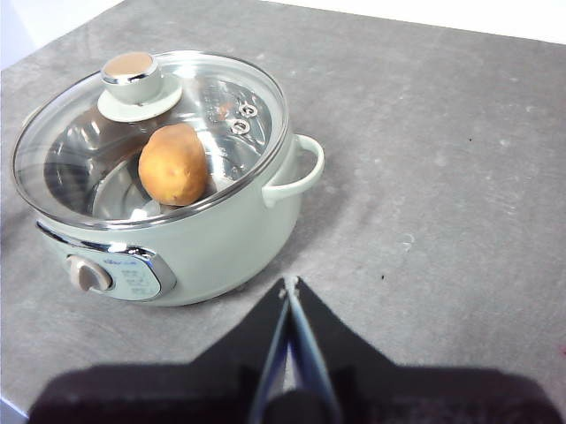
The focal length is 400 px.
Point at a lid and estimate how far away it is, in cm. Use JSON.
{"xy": [75, 156], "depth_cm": 39.9}
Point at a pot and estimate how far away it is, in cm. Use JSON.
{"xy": [130, 247], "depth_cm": 29.5}
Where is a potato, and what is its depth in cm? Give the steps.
Pixel: (172, 168)
Opposite edges: (139, 172), (205, 160)
Apparent size = sqrt((205 - 139)^2 + (172 - 160)^2) = 67 px
Actual size: about 6.3 cm
Distance = focal length * actual size / apparent size = 400 * 6.3 / 67 = 37.6 cm
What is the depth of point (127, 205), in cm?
43.0
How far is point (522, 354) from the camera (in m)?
0.33
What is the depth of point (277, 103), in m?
0.36
